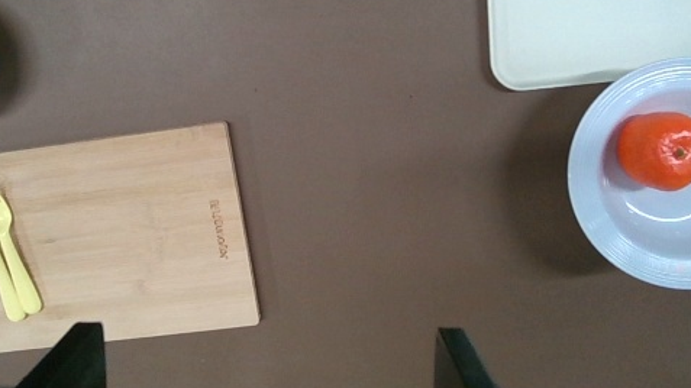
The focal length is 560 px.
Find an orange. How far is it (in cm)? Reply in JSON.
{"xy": [664, 146], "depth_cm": 54.3}
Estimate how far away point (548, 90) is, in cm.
60.4
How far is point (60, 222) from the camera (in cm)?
63.2
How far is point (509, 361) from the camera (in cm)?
66.3
